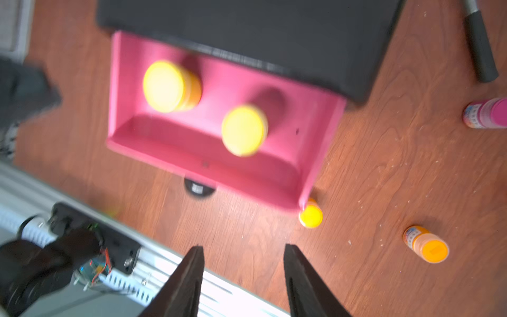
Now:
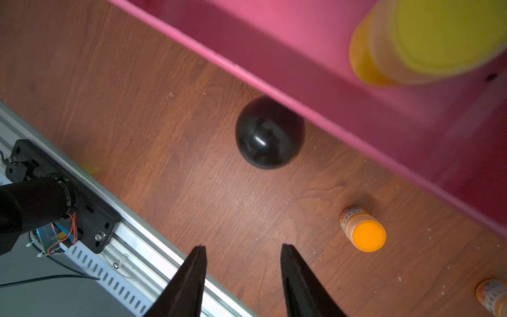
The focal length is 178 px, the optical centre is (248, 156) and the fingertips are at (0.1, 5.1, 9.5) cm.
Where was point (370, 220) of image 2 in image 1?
[310, 206]
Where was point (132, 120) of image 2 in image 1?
[135, 170]
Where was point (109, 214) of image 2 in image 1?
[131, 244]
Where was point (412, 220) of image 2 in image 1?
[346, 197]
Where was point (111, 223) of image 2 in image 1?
[134, 250]
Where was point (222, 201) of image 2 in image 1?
[211, 215]
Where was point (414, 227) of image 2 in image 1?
[349, 201]
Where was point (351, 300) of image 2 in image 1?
[320, 266]
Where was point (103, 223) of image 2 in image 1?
[128, 252]
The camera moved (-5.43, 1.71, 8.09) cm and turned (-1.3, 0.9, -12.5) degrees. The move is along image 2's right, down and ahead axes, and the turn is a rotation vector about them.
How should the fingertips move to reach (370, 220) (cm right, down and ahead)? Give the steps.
In image 1: (310, 206)
Lens distortion: small
Corrected for the turn = (310, 206) rotated by (1.3, -0.9, 12.5) degrees = (295, 213)
Parallax in x = 295 − 370 = -75 px
Pixels from centre = 295 − 248 = 47 px
Depth = (focal length × move right − pixels from centre × move ahead) ÷ parallax = (178 × (-5.43) − 47 × 8.09) ÷ (-75) = (-966.54 − 380.23) ÷ (-75) = -1346.77 ÷ (-75) = 18.0 cm
Right of the camera ≈ 12.5 cm
Down from the camera ≈ 6.0 cm
From the fingertips = (right, down, depth) − fingertips = (12.5, 6.0, 18.0) − (0.1, 5.1, 9.5) = (12.4, 0.9, 8.5) cm
If I closed now, would that point be between the fingertips? no
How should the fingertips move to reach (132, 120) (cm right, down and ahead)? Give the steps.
In image 1: (135, 170)
Lens distortion: small, but non-square pixels can throw off triangulation
Estimated depth ≈ 24.1 cm
Right of the camera ≈ -15.6 cm
Down from the camera ≈ -4.7 cm
From the fingertips = (right, down, depth) − fingertips = (-15.6, -4.7, 24.1) − (0.1, 5.1, 9.5) = (-15.7, -9.8, 14.6) cm
If I closed now, would that point be between the fingertips? no
